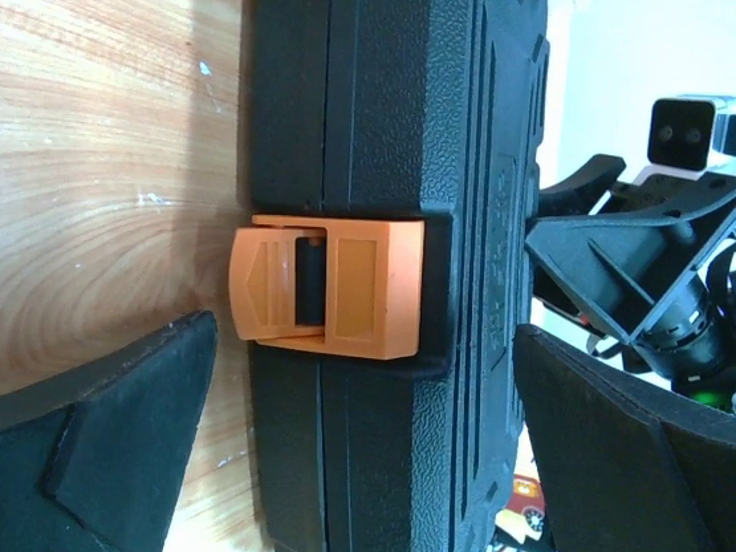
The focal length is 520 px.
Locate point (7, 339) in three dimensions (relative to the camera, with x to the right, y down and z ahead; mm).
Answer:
(-73, 13, 103)

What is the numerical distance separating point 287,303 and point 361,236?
0.028 metres

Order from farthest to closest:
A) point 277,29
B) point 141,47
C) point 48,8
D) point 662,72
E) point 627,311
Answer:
point 662,72 → point 627,311 → point 277,29 → point 141,47 → point 48,8

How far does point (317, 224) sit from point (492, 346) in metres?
0.089

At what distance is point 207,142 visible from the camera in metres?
0.146

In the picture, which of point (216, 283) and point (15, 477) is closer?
point (15, 477)

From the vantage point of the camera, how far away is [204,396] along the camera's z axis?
0.143 meters

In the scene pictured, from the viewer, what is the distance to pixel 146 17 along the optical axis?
12.4 centimetres

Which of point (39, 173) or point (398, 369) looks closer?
point (39, 173)

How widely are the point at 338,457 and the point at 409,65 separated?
0.111 m

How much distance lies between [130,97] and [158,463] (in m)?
0.085

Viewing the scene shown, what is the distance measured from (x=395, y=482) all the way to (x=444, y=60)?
11.5 cm

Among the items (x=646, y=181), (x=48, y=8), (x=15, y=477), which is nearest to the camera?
(x=15, y=477)

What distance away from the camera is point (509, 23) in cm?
17.0

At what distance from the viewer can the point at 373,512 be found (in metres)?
0.154

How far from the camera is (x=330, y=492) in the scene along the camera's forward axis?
15.8 centimetres

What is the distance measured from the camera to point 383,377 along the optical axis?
14.2 centimetres

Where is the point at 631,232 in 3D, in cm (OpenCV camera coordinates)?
(12.7, -2.1, 25.0)

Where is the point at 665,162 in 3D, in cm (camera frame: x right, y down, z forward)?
(18.5, -7.1, 32.1)

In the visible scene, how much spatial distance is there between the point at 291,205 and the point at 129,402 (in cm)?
6.9

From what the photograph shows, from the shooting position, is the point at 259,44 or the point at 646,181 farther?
the point at 646,181

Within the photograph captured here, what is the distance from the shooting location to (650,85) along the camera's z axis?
706 millimetres

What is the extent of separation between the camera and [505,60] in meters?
0.170
